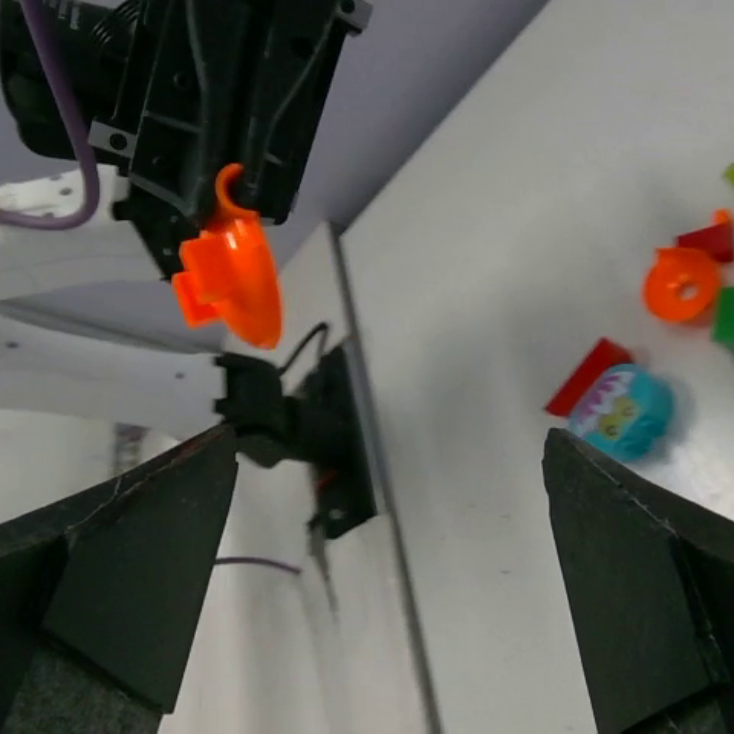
[request] After a left-right mirror of this image, would the red lego at 606,355 sit in the right or left half?
[reply] left
[request] In standard image pixel coordinates, would the check x(the green brick at 731,317) > x(the red lego at 606,355) pass?
[reply] yes
